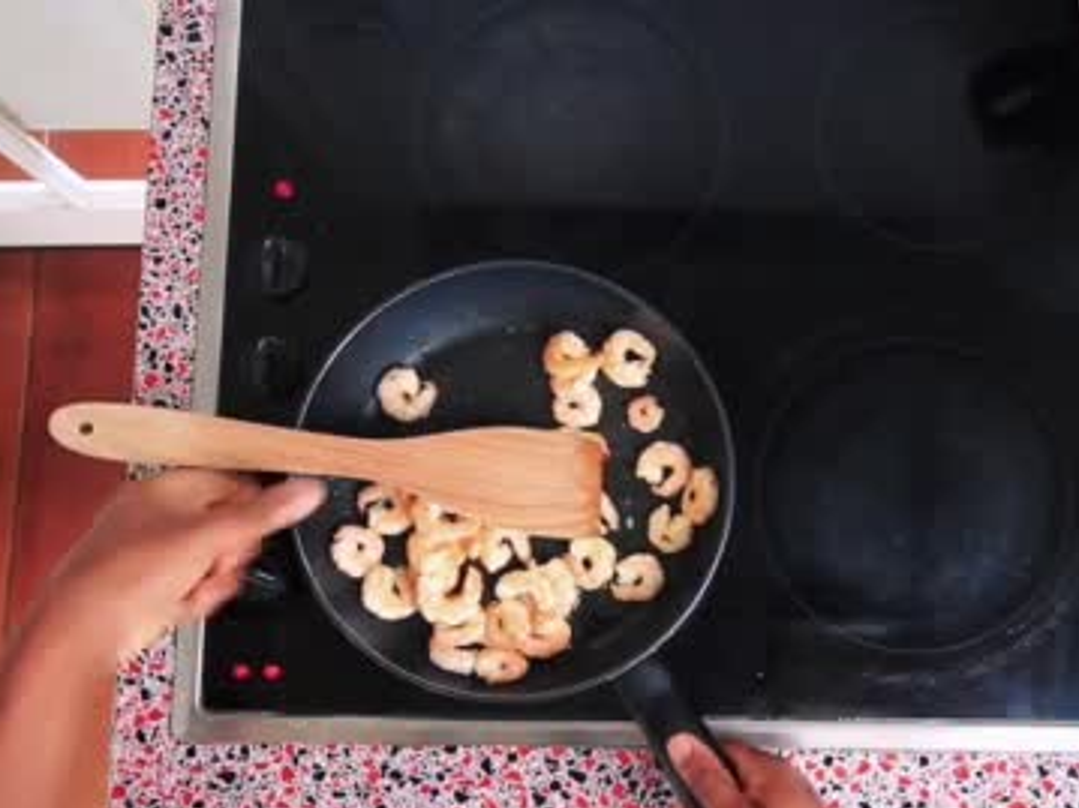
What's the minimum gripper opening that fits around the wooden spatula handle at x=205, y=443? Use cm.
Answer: 2.5 centimetres
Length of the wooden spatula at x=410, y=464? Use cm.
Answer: 29.7 centimetres
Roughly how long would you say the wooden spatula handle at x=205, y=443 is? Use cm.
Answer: 17.1 centimetres
